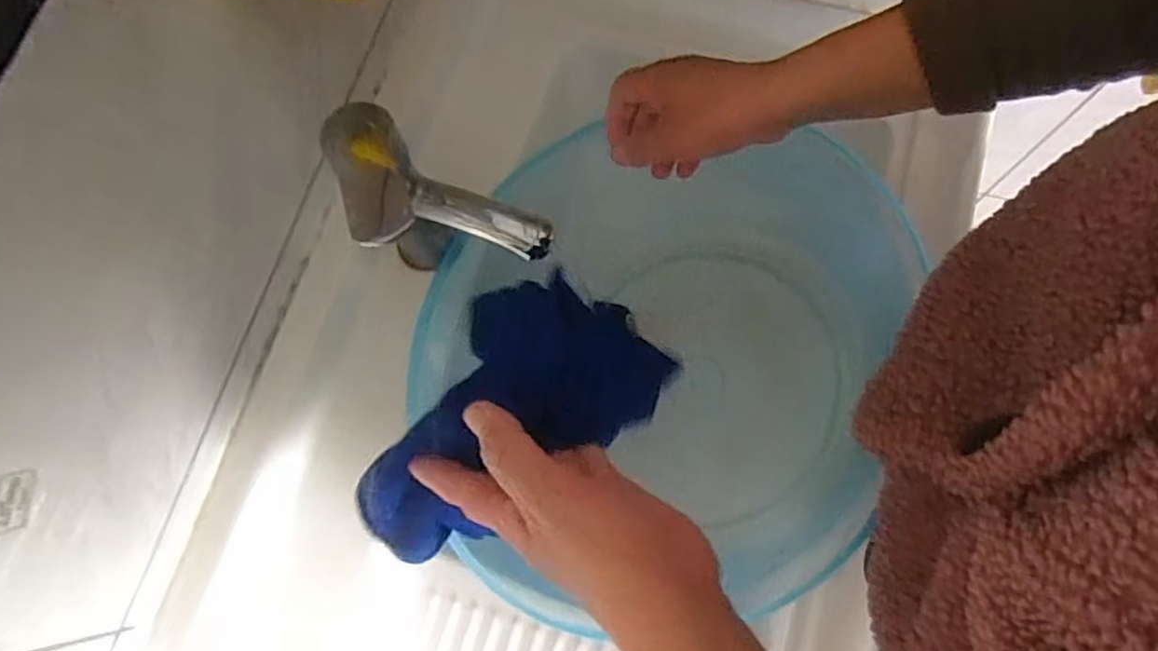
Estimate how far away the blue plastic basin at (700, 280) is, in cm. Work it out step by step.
Opposite edges: (415, 322), (905, 322)
Real span ≈ 39.4 cm
Span in the image = 905 − 415 = 490 px
Focal length ≈ 700 px
Depth = focal length × real span / span in the image = 700 × 39.4 / 490 = 56.3 cm
